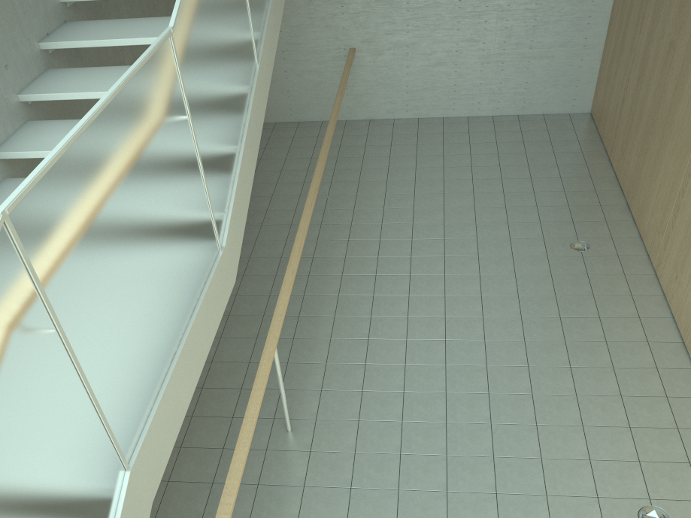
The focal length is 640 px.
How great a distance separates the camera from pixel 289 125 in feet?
31.2

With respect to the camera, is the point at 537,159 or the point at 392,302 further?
the point at 537,159

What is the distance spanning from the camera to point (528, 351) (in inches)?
204

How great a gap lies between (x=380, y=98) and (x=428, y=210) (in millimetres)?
2597

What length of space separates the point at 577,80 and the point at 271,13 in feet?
17.6

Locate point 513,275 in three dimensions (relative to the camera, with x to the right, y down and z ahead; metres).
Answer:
(1.55, 0.16, 6.12)

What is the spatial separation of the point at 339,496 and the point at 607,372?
2348mm

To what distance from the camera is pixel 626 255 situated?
627 cm

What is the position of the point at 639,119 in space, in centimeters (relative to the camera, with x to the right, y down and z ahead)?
(291, -131, 701)

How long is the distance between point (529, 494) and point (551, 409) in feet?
2.75

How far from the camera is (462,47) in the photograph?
894cm

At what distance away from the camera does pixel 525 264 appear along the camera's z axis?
247 inches

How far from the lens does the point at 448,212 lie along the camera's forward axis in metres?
7.20

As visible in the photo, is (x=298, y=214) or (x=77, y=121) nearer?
(x=77, y=121)

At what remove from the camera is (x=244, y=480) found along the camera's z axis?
165 inches

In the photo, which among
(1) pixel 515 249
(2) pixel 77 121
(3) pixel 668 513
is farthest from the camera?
(1) pixel 515 249

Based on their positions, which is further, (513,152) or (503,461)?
(513,152)

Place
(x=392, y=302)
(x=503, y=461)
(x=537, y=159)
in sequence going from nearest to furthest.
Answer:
(x=503, y=461) < (x=392, y=302) < (x=537, y=159)

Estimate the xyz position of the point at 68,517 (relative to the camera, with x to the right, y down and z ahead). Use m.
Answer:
(-0.86, 0.77, 1.83)

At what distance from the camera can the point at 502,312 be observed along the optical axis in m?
5.65

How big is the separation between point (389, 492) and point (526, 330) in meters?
2.07

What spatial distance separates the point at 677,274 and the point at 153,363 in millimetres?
4583

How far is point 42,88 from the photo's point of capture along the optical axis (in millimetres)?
4624
